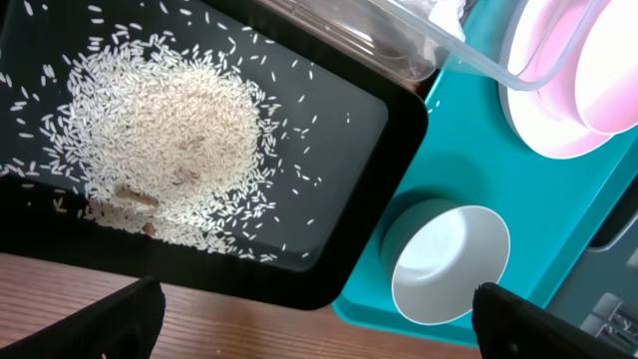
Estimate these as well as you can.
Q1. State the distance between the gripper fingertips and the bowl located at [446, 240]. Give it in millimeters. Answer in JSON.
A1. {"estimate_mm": 266}

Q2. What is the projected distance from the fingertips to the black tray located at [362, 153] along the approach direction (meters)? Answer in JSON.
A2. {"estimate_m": 0.184}

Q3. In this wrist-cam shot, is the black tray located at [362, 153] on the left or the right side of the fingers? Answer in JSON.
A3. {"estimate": "right"}

